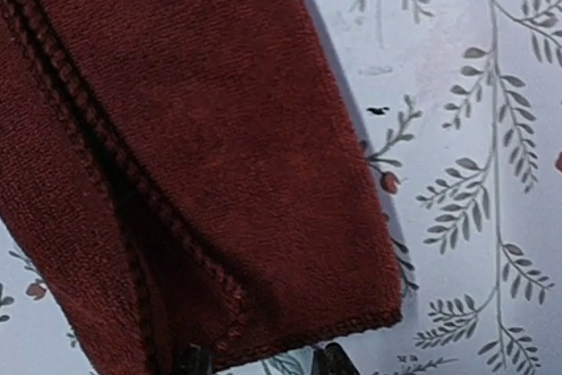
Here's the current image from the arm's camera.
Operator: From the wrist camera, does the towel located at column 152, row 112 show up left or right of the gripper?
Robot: left
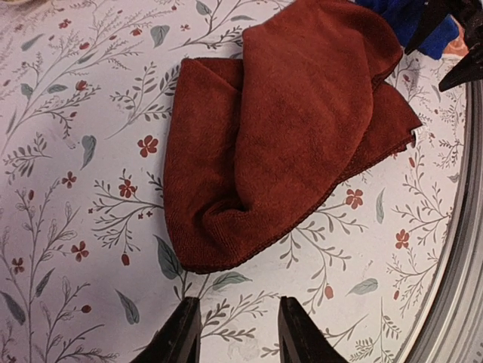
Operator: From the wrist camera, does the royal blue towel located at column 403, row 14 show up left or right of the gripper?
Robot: right
